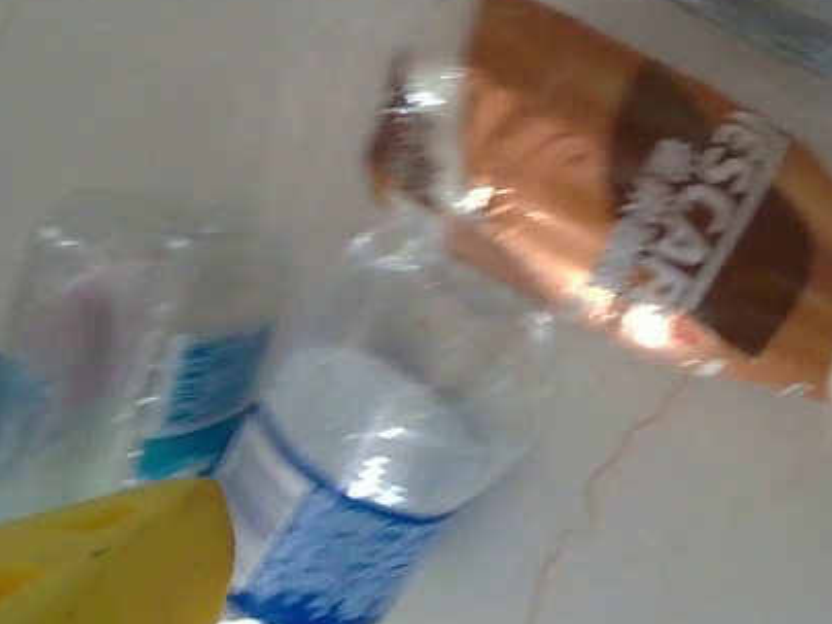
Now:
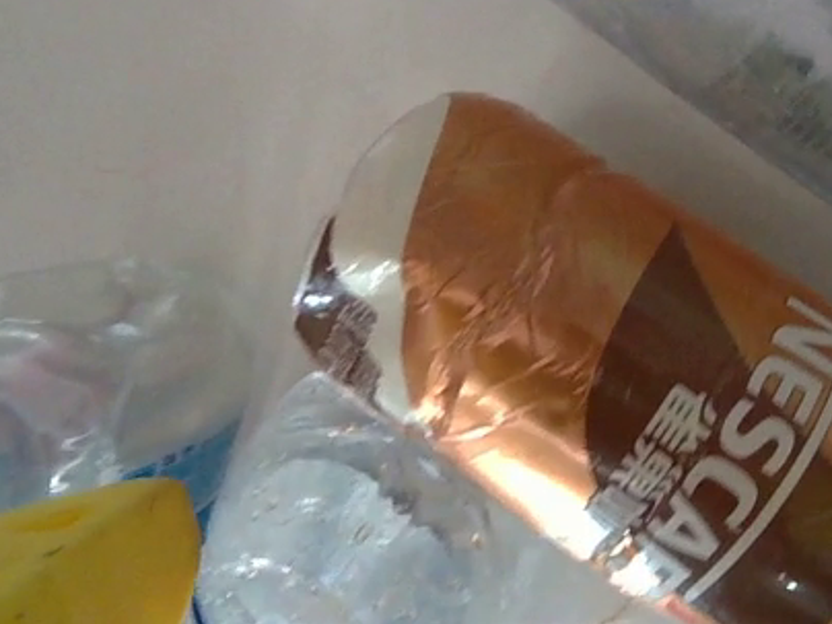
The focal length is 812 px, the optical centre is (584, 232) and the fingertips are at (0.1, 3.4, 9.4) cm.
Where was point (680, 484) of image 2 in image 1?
[676, 205]
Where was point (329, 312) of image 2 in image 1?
[401, 127]
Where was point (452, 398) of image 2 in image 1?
[498, 174]
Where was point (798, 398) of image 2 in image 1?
[752, 146]
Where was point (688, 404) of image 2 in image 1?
[674, 150]
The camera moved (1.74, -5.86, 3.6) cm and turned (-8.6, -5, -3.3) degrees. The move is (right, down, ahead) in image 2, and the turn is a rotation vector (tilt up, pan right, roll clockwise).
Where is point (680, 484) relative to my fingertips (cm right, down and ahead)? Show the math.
In image 1: (676, 205)
Lens distortion: small
Without the rotation = (676, 205) rotated by (8.6, 5, 3.3) degrees = (756, 88)
Shift in y = 88 - 484 = -396 px
Pixels from centre = 88 - 232 = -144 px
Depth = (focal length · move down - pixels from centre · move ahead) / shift = (812 · (-5.86) - (-144) · 3.6) / (-396) = (-4758.32 - (-518.4)) / (-396) = -4239.92 / (-396) = 10.7 cm
Right of the camera = (x - centre x) · depth / focal length = (680 - 584) · 10.7 / 812 = 1.3 cm
Down from the camera = (y - centre y) · depth / focal length = (484 - 232) · 10.7 / 812 = 3.3 cm
Offset = (right, down, depth) - fingertips = (1.3, 3.3, 10.7) - (0.1, 3.4, 9.4) = (1.2, -0.1, 1.3) cm
Between the fingers? maybe
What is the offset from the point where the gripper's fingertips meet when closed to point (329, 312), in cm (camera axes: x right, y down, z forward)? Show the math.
In image 1: (401, 127)
Lens distortion: small
Without the rotation = (401, 127) rotated by (8.6, 5, 3.3) degrees = (480, -6)
Shift in y = -6 - 312 = -318 px
Pixels from centre = -6 - 232 = -238 px
Depth = (focal length · move down - pixels from centre · move ahead) / shift = (812 · (-5.86) - (-238) · 3.6) / (-318) = (-4758.32 - (-856.8)) / (-318) = -3901.52 / (-318) = 12.3 cm
Right of the camera = (x - centre x) · depth / focal length = (329 - 584) · 12.3 / 812 = -3.9 cm
Down from the camera = (y - centre y) · depth / focal length = (312 - 232) · 12.3 / 812 = 1.2 cm
Offset = (right, down, depth) - fingertips = (-3.9, 1.2, 12.3) - (0.1, 3.4, 9.4) = (-4.0, -2.2, 2.9) cm
Between the fingers? no
